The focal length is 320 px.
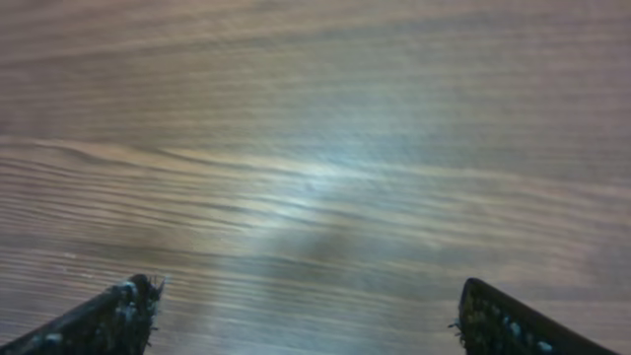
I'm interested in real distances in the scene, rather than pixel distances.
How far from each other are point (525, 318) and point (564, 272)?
0.190 metres

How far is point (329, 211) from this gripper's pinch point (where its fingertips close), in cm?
13.1

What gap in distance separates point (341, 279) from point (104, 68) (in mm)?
241

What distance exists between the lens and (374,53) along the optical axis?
235 millimetres

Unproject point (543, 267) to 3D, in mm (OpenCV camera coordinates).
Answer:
(154, 61, 212)

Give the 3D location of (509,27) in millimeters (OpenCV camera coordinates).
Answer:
(144, -109, 232)

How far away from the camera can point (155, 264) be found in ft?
0.747

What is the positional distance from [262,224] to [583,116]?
0.236m

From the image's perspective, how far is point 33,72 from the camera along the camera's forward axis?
251mm

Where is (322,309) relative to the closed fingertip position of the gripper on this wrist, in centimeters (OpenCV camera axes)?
(0.7, 5.6, 12.3)

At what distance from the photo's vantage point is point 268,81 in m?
0.238

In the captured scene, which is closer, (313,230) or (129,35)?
(313,230)

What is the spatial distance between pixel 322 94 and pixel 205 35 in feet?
0.336

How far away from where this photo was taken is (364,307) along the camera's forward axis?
0.216 metres

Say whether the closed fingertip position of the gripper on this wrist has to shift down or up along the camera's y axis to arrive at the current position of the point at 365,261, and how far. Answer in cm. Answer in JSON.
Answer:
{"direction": "down", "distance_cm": 2.4}

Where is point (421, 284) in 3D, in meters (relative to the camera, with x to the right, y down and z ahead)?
(0.073, 0.073, 0.215)

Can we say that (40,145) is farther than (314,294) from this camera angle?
Yes

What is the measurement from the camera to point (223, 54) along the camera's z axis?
0.795 ft

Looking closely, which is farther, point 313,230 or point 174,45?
point 174,45

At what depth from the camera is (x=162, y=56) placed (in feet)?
0.805

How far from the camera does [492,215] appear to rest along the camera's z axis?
217 millimetres

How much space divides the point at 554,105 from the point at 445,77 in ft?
0.256

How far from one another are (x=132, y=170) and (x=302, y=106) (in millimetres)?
134

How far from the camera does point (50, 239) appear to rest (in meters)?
0.235

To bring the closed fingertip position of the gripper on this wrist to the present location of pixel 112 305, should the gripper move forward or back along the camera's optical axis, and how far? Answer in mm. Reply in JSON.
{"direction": "back", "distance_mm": 22}
